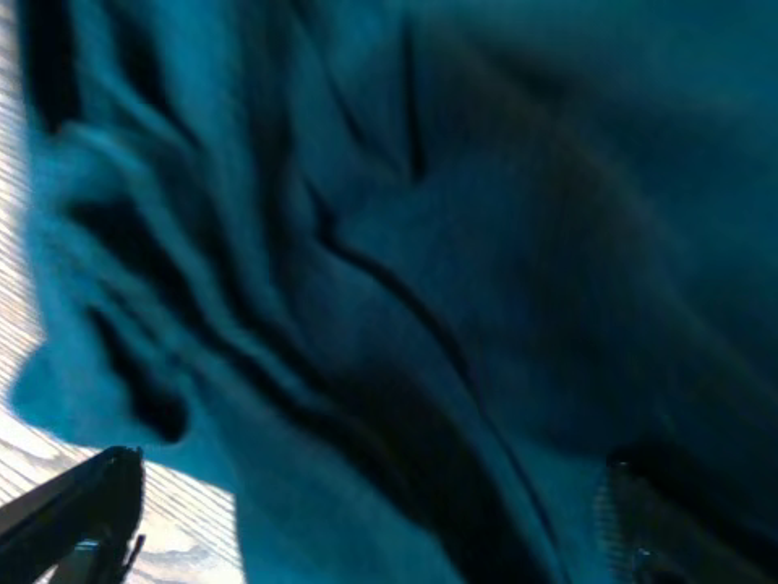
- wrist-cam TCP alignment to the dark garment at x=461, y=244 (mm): right 21 and up 29
